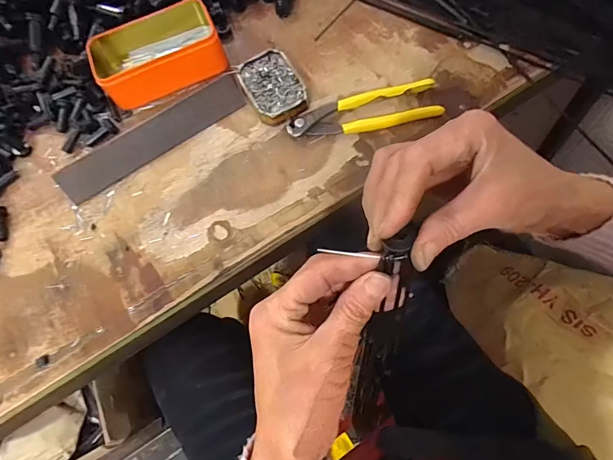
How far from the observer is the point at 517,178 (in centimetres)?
21.6

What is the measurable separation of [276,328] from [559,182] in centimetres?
18.9

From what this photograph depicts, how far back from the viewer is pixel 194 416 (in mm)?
427

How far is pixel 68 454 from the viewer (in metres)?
0.84

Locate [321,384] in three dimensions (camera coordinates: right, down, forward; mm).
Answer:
(8, 83, 212)

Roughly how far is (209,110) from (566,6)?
0.41 meters

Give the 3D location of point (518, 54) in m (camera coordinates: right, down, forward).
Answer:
(0.235, -0.194, 0.434)

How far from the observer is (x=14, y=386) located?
1.271 feet

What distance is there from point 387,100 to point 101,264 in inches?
13.74

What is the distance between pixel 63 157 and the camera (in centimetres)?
48.0

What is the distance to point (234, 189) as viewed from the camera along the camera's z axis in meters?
0.44

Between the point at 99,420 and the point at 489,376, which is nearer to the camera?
the point at 489,376

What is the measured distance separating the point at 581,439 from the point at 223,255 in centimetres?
68.7

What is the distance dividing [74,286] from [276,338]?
0.29 m

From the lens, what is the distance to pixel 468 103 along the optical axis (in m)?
0.43

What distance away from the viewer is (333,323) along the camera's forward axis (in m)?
0.23

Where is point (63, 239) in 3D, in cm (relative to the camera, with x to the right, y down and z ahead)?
(-25.6, 1.0, 44.0)

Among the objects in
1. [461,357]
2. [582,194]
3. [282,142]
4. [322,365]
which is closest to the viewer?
[322,365]

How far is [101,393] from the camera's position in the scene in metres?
0.88

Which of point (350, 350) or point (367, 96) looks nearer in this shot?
point (350, 350)

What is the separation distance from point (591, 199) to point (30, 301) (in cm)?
49.3

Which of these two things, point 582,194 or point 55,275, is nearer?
point 582,194

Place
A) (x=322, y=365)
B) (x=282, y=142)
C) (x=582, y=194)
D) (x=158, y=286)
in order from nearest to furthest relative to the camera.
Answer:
(x=322, y=365)
(x=582, y=194)
(x=158, y=286)
(x=282, y=142)
